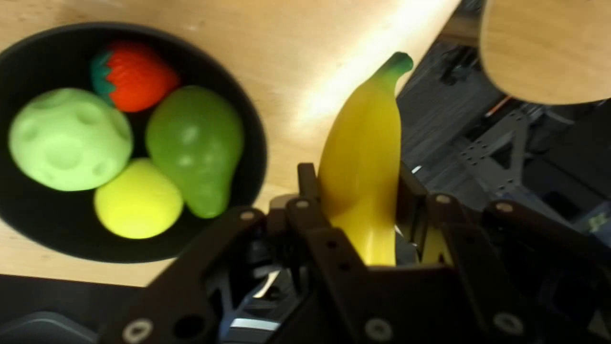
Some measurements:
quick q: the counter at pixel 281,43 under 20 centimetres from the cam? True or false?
False.
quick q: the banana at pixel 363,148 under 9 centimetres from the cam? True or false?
False.
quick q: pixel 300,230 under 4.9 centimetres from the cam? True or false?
False.
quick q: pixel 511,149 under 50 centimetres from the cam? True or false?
False.
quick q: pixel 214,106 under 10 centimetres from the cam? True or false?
False.
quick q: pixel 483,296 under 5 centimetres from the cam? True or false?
False.
